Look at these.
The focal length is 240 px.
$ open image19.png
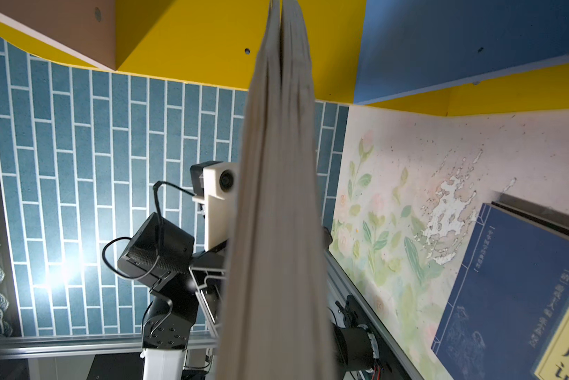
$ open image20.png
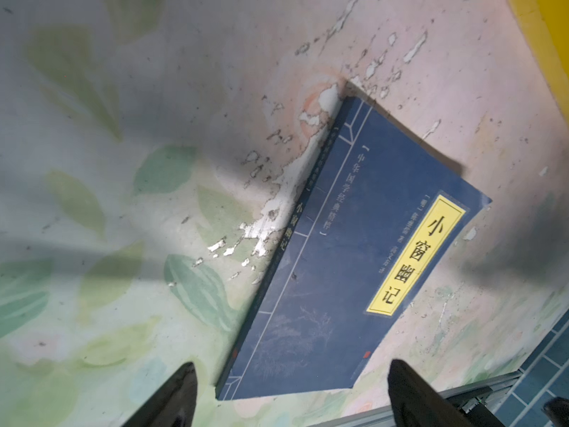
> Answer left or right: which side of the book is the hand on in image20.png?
left
